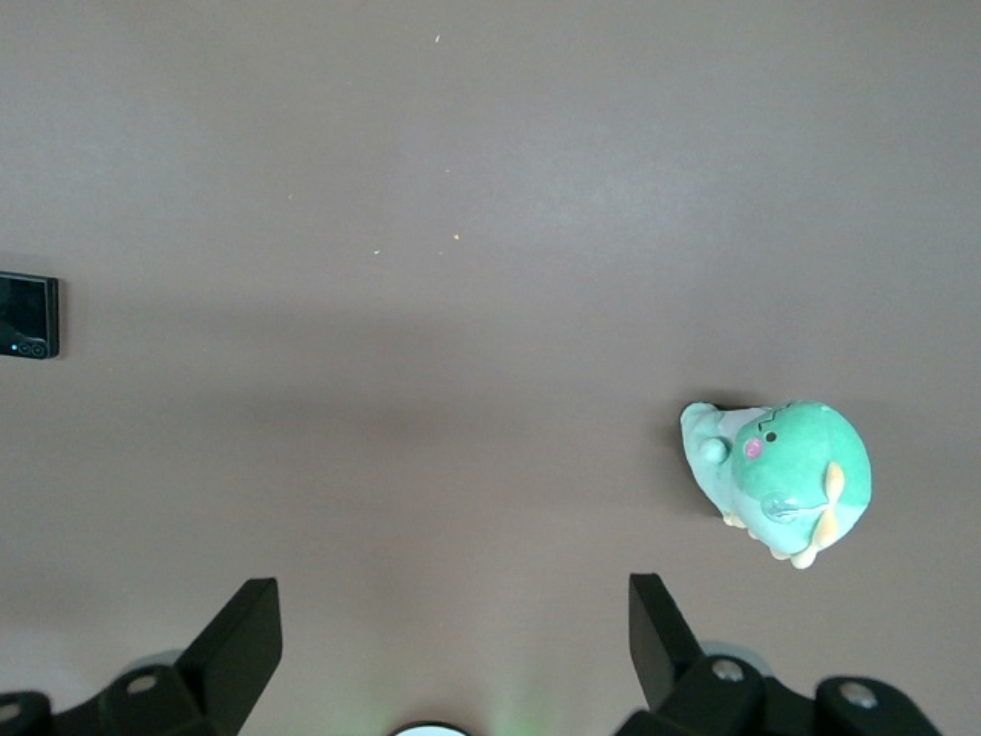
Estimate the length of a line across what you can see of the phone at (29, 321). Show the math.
Real span ≈ 8.5 cm
Opposite edges: (29, 275), (29, 358)
Span in pixels = 358 − 275 = 83 px
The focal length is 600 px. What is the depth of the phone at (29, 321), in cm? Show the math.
Depth = focal length × real span ÷ span in pixels = 600 × 8.5 ÷ 83 = 61.4 cm
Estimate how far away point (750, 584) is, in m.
0.657
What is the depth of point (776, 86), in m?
0.552
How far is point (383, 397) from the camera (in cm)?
61.9
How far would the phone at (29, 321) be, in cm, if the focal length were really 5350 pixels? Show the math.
Depth = focal length × real span ÷ span in pixels = 5350 × 8.5 ÷ 83 = 547.9 cm
